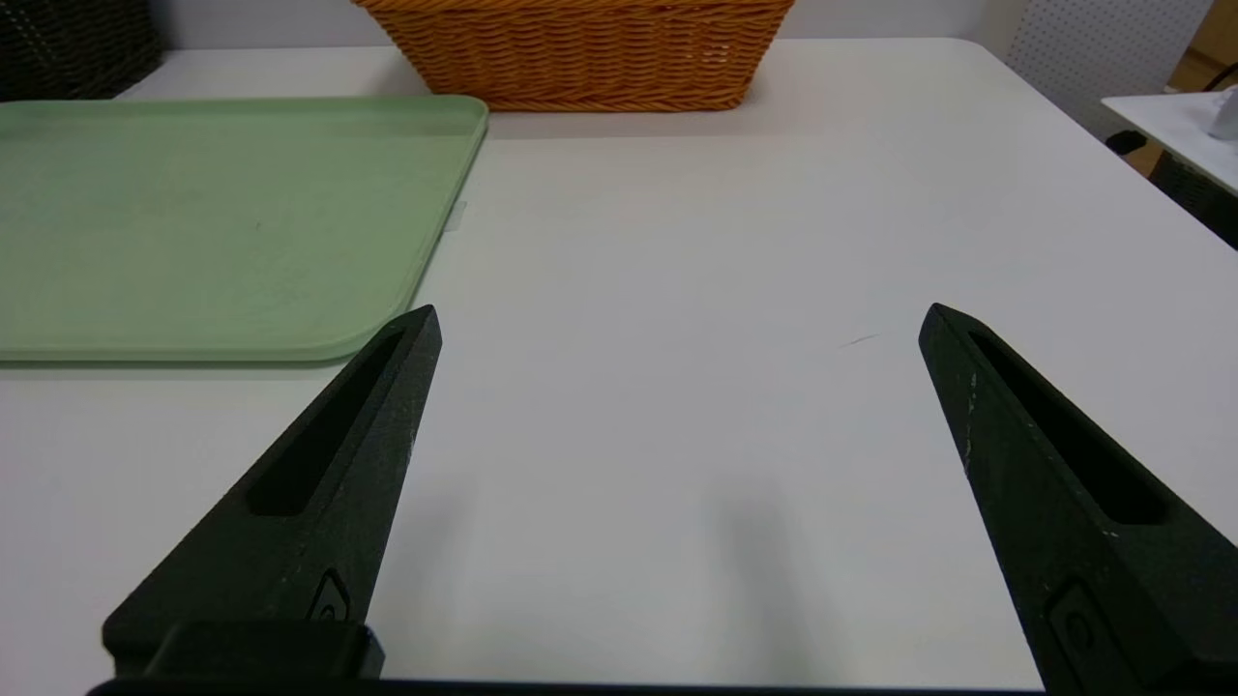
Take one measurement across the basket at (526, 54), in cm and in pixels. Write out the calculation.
Real span ≈ 23.7 cm
Edges: (405, 55), (762, 55)
Apparent span = 762 − 405 = 357 px
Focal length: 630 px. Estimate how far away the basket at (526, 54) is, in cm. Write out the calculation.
Depth = focal length × real span / apparent span = 630 × 23.7 / 357 = 41.8 cm
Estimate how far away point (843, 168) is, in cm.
38.4
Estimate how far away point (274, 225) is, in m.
0.336
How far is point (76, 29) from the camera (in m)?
0.454
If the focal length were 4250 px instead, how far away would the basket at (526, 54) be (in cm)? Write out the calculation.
Depth = focal length × real span / apparent span = 4250 × 23.7 / 357 = 282.1 cm
